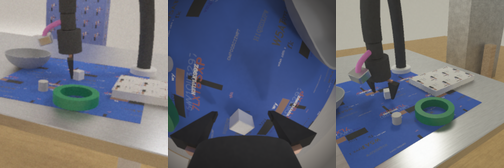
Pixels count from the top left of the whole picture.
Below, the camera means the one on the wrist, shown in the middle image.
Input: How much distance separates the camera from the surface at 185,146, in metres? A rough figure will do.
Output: The depth is 0.04m.
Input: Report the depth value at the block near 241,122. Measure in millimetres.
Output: Maybe 97mm.
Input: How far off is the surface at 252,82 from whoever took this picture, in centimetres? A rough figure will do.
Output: 11cm, roughly.
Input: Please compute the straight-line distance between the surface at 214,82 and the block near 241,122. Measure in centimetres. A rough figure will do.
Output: It comes to 6cm.
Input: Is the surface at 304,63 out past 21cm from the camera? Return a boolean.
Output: False
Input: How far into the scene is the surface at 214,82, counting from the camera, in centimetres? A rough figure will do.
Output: Roughly 10cm.
